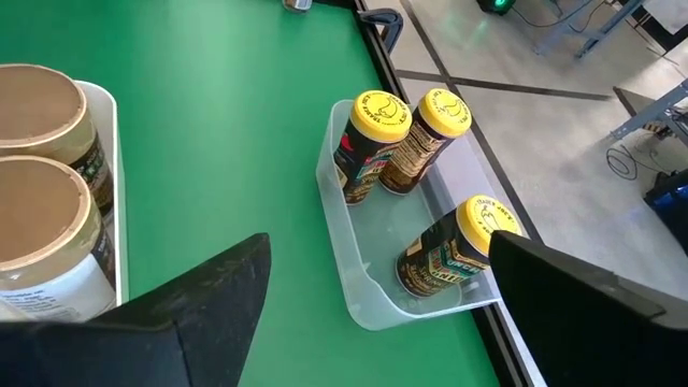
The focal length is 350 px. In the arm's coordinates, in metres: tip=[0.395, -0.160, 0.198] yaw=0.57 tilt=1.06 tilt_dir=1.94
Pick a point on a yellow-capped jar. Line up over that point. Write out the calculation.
Yellow-capped jar: pixel (378, 124)
Going straight down, the gripper lands at: (268, 371)
Gap right in the picture ~ 0.044 m
Gap up in the picture ~ 0.156 m
Picture right, in the arm's axes = (cos(yaw), sin(yaw)) = (cos(0.57), sin(0.57)) = (0.842, 0.540)
Picture up, in the arm's axes = (-sin(yaw), cos(yaw)) = (-0.540, 0.842)
Move = gap right * picture right + gap up * picture up = 0.044 * (0.842, 0.540) + 0.156 * (-0.540, 0.842) = (-0.047, 0.155) m
New position = tip + move = (0.395, -0.160) + (-0.047, 0.155) = (0.348, -0.005) m
Length of the move = sqrt((-0.047)**2 + 0.155**2) = 0.162 m
Already lined up (within 0.02 m)? 0.162 >= 0.02, so no
